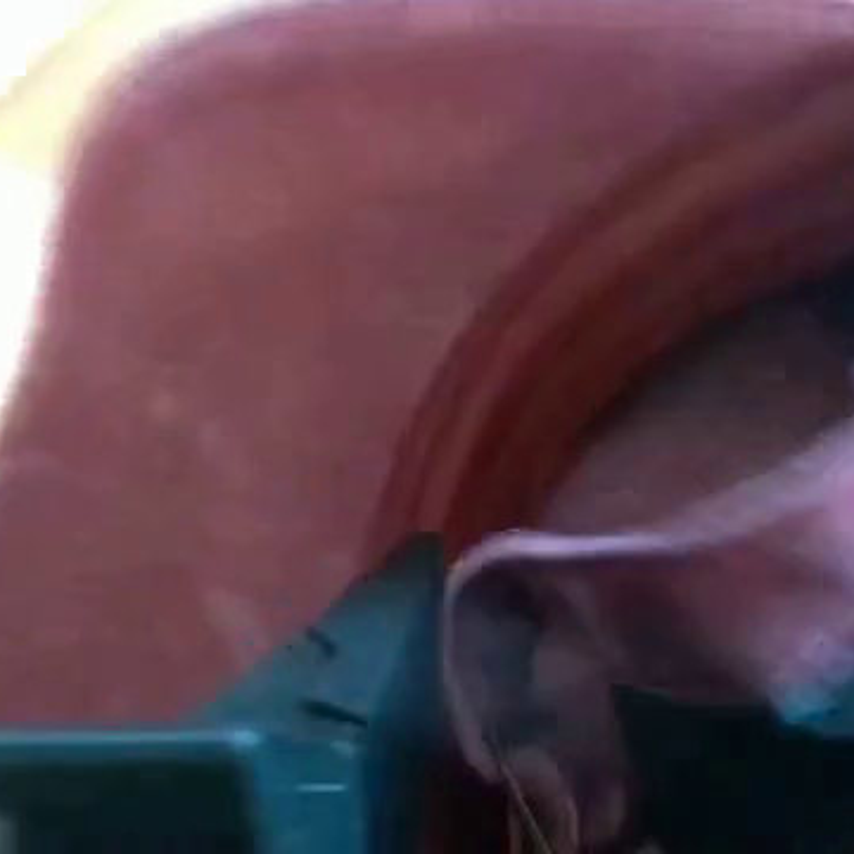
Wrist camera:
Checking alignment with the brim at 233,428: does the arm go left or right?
left

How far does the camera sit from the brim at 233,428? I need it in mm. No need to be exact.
131 mm

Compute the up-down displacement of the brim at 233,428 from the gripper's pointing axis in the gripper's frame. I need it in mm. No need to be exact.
up 11 mm

